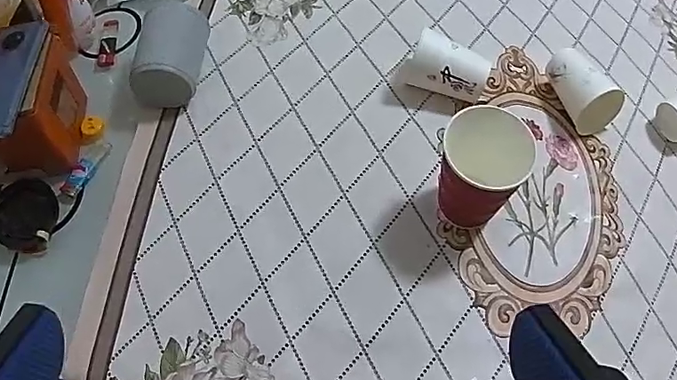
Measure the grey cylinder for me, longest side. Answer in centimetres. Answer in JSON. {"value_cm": 12.8}
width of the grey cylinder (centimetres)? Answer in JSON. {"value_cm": 7.9}
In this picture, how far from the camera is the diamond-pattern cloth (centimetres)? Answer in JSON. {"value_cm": 55.1}
